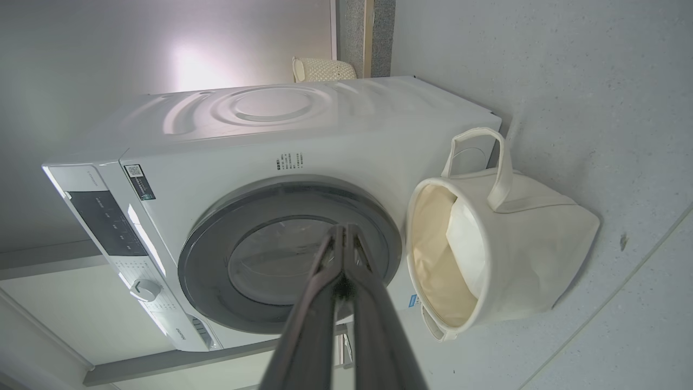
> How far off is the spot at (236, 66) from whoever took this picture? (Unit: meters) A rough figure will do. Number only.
1.17
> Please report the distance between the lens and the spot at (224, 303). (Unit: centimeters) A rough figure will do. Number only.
60
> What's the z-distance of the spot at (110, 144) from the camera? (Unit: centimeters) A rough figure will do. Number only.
45
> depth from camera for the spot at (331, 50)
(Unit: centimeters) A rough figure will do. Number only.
125
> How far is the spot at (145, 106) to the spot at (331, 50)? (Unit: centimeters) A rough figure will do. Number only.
88
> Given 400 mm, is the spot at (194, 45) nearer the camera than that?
No.
